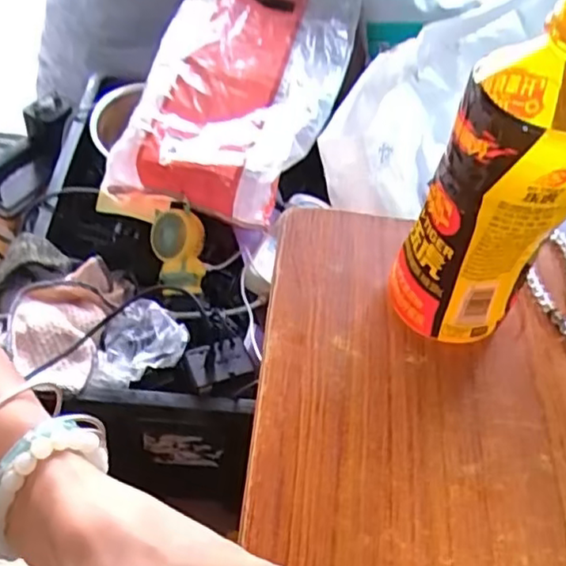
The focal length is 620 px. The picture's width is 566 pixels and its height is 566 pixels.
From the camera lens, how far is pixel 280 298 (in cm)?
38.2

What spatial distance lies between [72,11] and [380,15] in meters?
0.562

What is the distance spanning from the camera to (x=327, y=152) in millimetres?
488

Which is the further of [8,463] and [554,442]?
[554,442]

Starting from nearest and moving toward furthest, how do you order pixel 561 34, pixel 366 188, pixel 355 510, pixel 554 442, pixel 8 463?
pixel 8 463 < pixel 561 34 < pixel 355 510 < pixel 554 442 < pixel 366 188

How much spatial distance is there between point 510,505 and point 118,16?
108.4 centimetres

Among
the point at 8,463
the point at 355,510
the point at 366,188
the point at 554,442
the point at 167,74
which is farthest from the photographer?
the point at 167,74

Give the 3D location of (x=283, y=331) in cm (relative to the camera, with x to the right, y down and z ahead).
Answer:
(0.0, 2.8, 36.4)

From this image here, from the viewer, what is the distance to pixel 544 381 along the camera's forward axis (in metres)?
0.367

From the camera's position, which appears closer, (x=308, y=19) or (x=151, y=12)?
(x=308, y=19)

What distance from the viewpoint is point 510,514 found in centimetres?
31.4

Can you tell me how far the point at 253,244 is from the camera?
0.857 meters

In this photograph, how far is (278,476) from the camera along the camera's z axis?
0.311 meters

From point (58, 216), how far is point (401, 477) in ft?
2.249

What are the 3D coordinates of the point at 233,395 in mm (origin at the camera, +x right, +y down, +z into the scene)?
(-53, 118, 651)

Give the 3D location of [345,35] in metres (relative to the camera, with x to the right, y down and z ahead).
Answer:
(0.088, -0.353, 0.910)

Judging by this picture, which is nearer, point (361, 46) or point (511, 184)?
point (511, 184)

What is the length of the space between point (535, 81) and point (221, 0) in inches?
27.88

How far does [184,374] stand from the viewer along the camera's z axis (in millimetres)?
665

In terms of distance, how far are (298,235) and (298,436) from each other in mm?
143

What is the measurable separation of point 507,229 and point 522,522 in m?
0.144

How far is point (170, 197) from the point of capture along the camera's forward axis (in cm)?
79.0

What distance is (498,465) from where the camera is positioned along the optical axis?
12.97 inches
